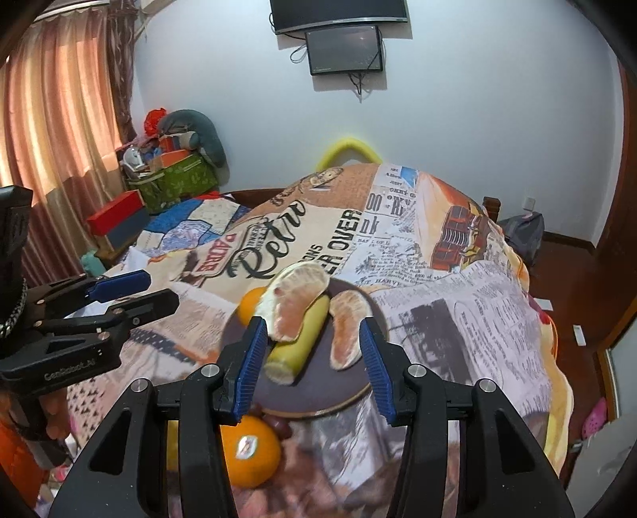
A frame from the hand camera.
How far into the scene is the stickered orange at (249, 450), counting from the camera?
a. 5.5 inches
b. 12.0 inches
a. 5.5 inches
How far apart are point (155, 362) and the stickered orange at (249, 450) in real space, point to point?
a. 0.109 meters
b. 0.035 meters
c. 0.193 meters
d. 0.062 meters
c. 0.193 meters
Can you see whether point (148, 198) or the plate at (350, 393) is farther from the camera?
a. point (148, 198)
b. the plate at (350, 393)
a. point (148, 198)
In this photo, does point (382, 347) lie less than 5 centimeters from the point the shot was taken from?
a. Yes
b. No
b. No
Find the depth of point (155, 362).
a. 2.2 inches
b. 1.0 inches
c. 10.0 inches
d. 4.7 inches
c. 10.0 inches
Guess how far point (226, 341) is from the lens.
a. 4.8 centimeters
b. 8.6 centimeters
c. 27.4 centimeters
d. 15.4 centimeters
c. 27.4 centimeters
